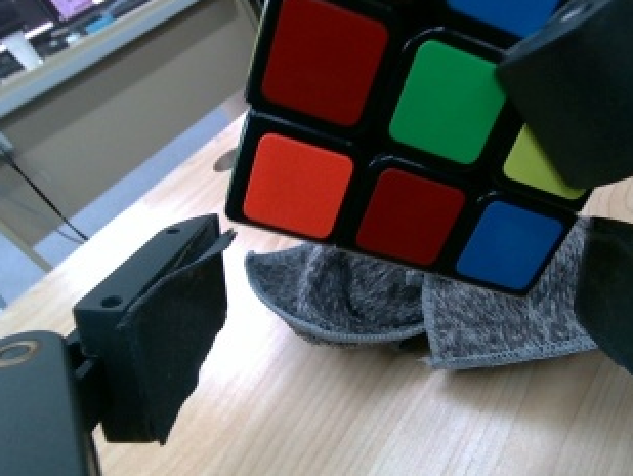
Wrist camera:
the cloth at (x=494, y=312) observed depth (millimetres): 187
camera-to-pixel (x=62, y=253) distance (millimetres): 1566
est. distance pixel (x=181, y=109) to the cloth at (x=494, y=312) (millimetres): 1674
pixel (x=56, y=245) depth from viewpoint (millimetres): 1569
